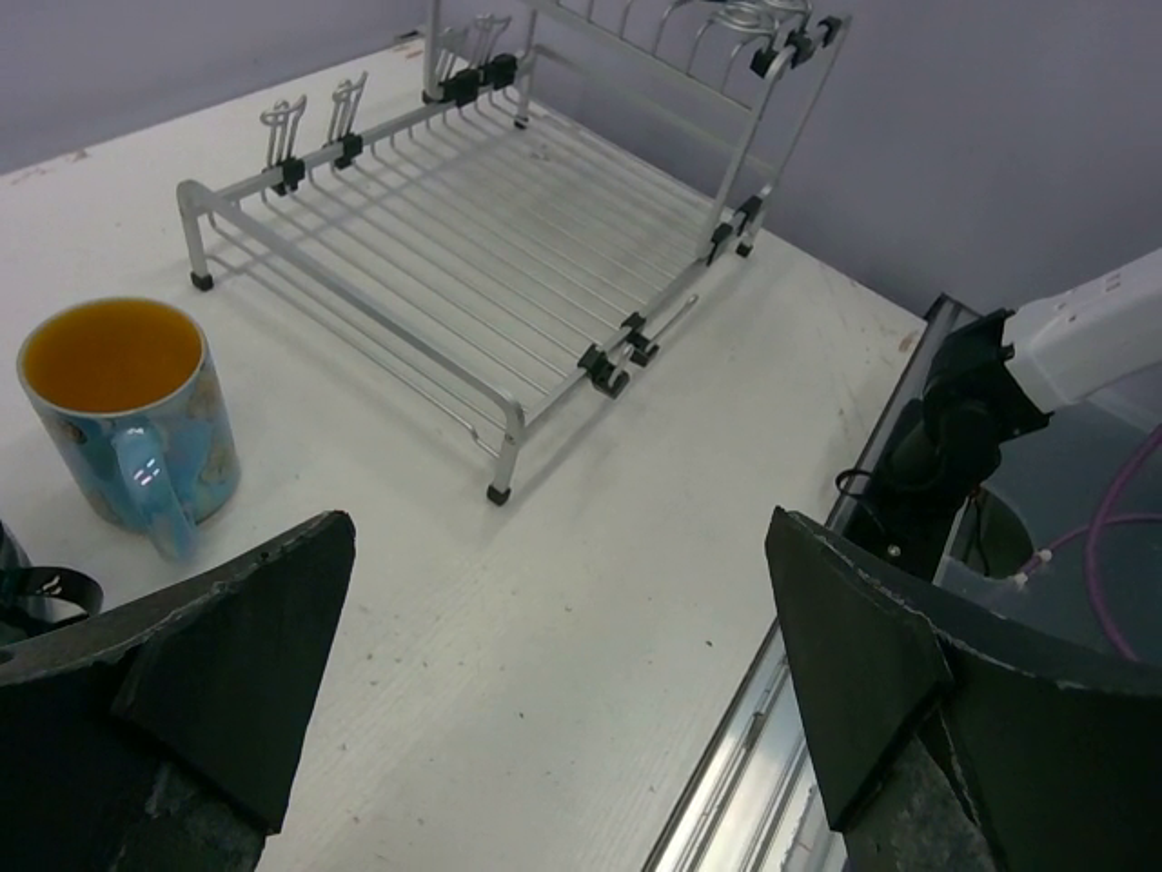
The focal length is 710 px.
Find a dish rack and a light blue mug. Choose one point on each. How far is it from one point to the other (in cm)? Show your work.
Dish rack: at (491, 249), depth ≈ 65.3 cm
Light blue mug: at (118, 380), depth ≈ 39.0 cm
Offset in the image plane ≈ 22.2 cm
Depth offset = 65.3 - 39.0 = 26.3 cm
Distance = √(offset in the image plane² + depth offset²) = √(22.2² + 26.3²) = 34.4 cm
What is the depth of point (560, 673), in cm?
42.5
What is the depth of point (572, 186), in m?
0.75
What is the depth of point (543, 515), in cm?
49.1
